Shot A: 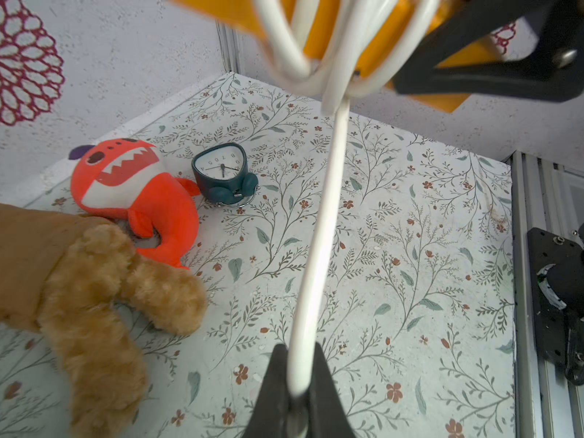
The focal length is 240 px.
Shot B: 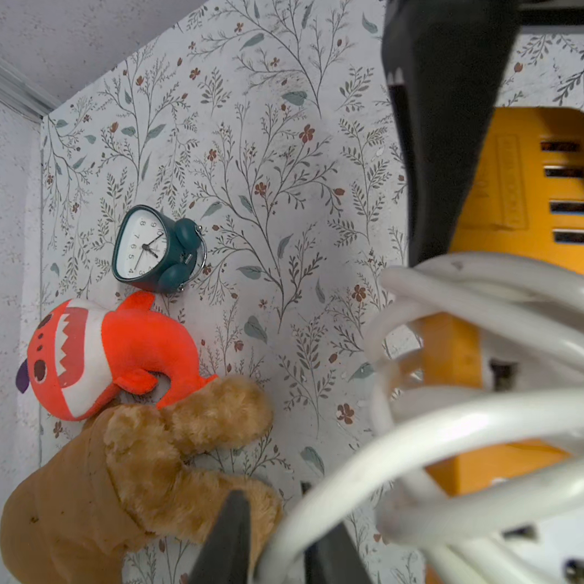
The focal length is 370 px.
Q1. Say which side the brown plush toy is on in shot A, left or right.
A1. left

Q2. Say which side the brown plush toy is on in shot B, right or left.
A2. left

